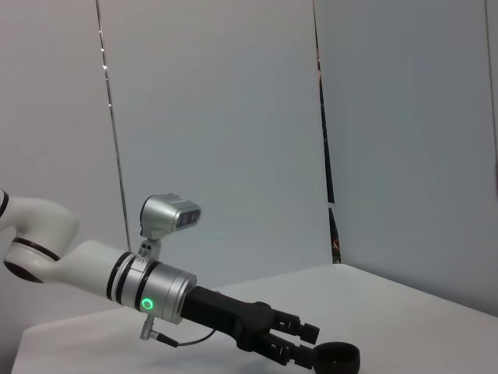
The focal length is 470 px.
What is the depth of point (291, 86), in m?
0.914
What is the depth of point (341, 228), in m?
0.980
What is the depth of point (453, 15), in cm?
63.4
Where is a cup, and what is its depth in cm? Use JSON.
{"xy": [335, 361], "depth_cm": 48.7}
